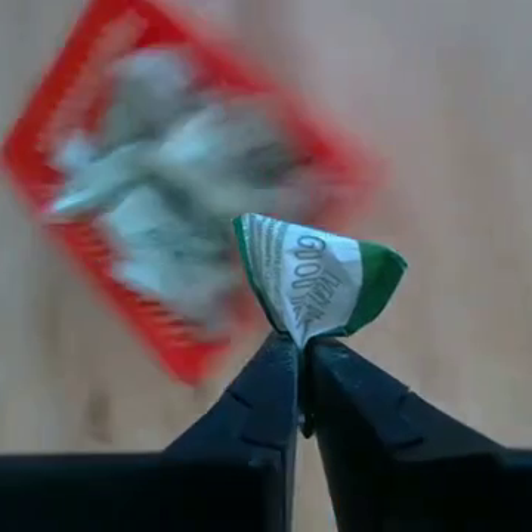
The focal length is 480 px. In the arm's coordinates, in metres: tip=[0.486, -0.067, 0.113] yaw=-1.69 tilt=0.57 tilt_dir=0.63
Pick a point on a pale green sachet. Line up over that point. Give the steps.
Pale green sachet: pixel (324, 275)
Going straight down, the gripper lands at: (390, 320)
Error right in the image ≈ 0.004 m
Error up in the image ≈ 0.017 m
Image right, in the arm's axes = (cos(yaw), sin(yaw)) = (cos(-1.69), sin(-1.69)) = (-0.119, -0.993)
Image up, in the arm's axes = (-sin(yaw), cos(yaw)) = (0.993, -0.119)
Move = error right * image right + error up * image up = 0.004 * (-0.119, -0.993) + 0.017 * (0.993, -0.119) = (0.016, -0.006) m
Target = tip + move = (0.486, -0.067) + (0.016, -0.006) = (0.502, -0.073) m
Distance to move = sqrt(0.016^2 + (-0.006)^2) = 0.017 m
Lined up to begin with (within 0.02 m)? 0.017 < 0.02, so yes
